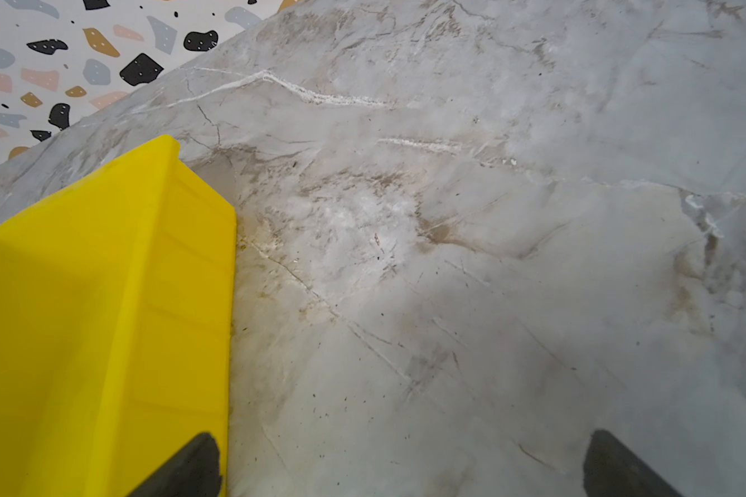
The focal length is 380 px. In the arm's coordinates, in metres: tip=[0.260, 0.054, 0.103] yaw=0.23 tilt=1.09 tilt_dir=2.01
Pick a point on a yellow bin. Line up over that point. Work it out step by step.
Yellow bin: pixel (71, 378)
Going straight down, the gripper lands at: (476, 471)
Error right in the image ≈ -0.301 m
Error up in the image ≈ 0.064 m
Image right, in the arm's axes = (cos(yaw), sin(yaw)) = (cos(0.23), sin(0.23)) = (0.974, 0.228)
Image up, in the arm's axes = (-sin(yaw), cos(yaw)) = (-0.228, 0.974)
Move = error right · image right + error up · image up = -0.301 · (0.974, 0.228) + 0.064 · (-0.228, 0.974) = (-0.308, -0.006) m
Target = tip + move = (0.260, 0.054) + (-0.308, -0.006) = (-0.048, 0.048) m
Distance to move = √((-0.308)² + (-0.006)²) = 0.308 m
Lined up before moving (within 0.02 m)? 0.308 ≥ 0.02, so no
